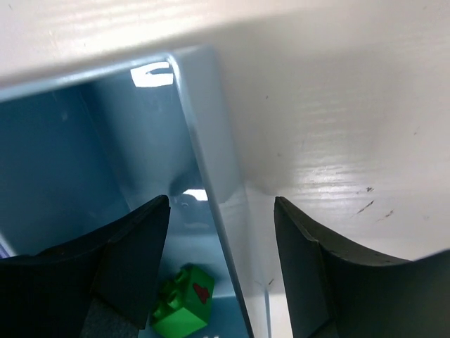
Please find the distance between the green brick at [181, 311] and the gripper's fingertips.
About 0.067 m
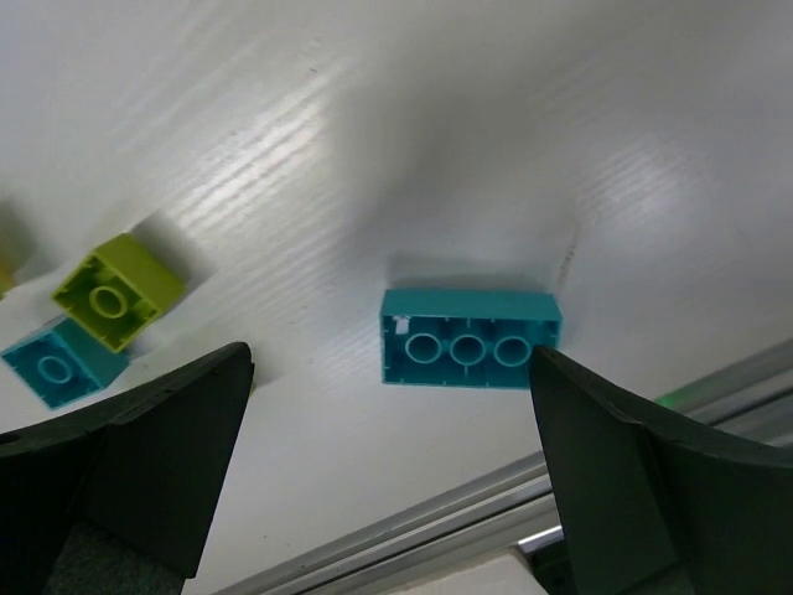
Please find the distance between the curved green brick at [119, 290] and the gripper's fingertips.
About 0.107 m
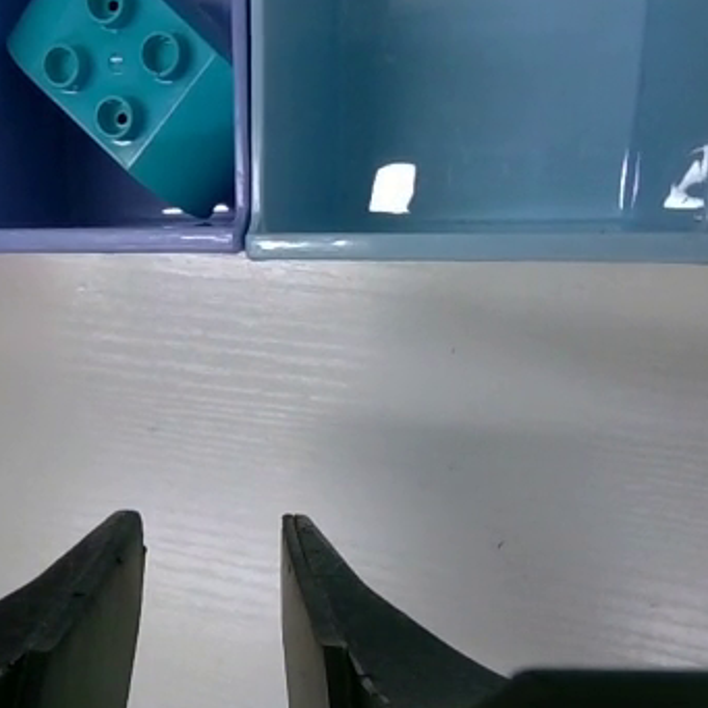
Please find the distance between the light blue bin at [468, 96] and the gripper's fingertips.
About 0.121 m
